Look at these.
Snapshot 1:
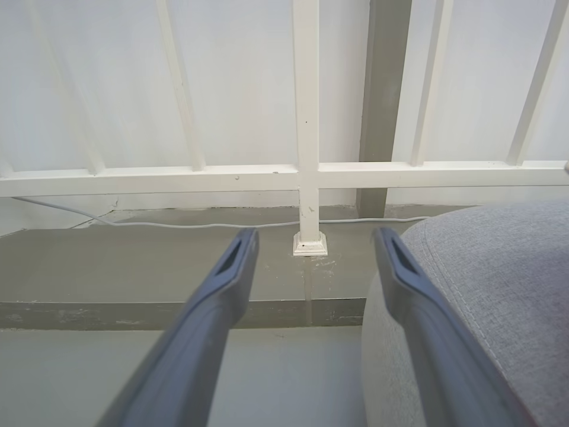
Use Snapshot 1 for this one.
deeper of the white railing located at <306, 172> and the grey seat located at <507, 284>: white railing
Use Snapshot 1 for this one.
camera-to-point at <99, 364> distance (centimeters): 51.3
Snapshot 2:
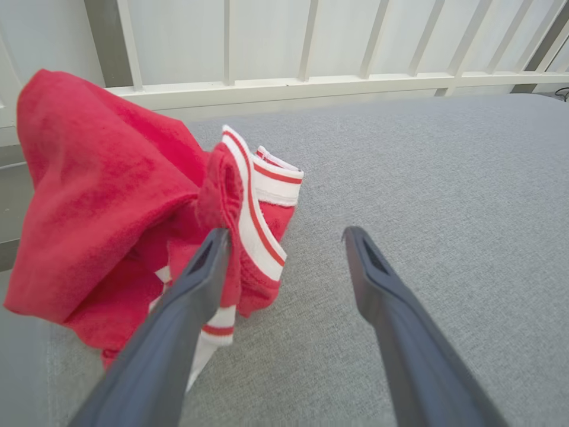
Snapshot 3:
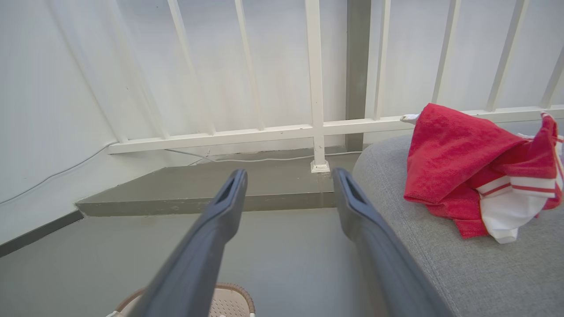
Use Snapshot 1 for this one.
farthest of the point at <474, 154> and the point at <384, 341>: point at <474, 154>
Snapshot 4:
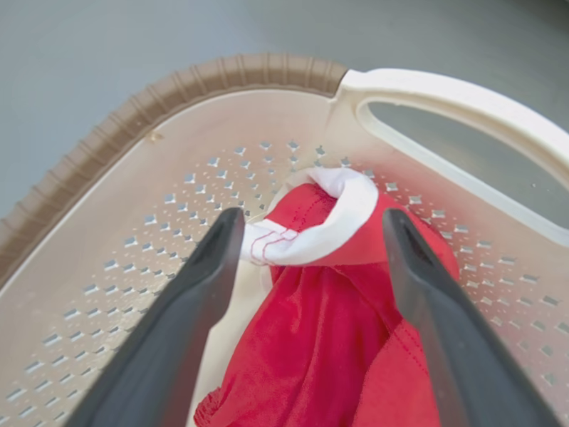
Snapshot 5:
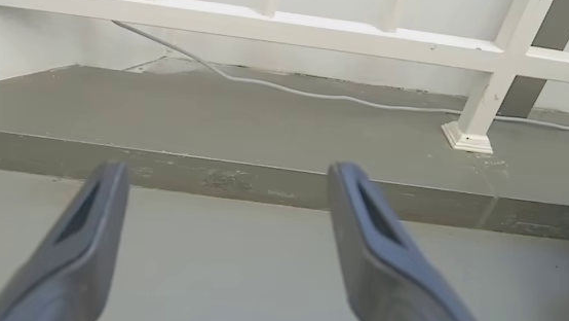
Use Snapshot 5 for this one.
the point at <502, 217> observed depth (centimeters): 87.6
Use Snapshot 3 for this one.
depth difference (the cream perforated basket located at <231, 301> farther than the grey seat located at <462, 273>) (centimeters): 20.9
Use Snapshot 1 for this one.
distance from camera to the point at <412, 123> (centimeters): 67.6
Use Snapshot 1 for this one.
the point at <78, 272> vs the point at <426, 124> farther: point at <78, 272>
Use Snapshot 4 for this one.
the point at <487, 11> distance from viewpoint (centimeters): 29.4
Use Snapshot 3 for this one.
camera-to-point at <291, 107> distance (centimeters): 100.9
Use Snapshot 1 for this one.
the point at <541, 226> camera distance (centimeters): 20.5
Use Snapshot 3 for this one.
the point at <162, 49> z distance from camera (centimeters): 91.5
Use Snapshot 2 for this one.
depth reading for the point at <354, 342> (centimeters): 16.5
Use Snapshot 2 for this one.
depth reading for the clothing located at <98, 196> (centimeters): 14.1
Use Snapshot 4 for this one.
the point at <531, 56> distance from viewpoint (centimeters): 29.0
